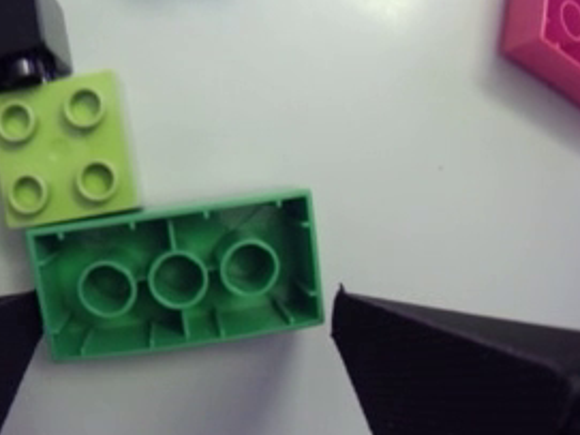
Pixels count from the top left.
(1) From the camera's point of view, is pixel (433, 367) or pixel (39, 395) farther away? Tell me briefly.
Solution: Pixel (39, 395) is deeper.
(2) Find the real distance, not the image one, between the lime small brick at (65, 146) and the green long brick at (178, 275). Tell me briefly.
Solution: My estimate is 3.8 cm.
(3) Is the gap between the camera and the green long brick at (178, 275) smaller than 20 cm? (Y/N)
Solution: Y
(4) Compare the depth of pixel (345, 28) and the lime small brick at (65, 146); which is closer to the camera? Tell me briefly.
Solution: the lime small brick at (65, 146)
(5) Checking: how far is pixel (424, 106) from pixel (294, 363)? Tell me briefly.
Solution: It comes to 8.2 cm.
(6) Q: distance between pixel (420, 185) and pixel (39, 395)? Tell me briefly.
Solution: About 12.5 cm apart.
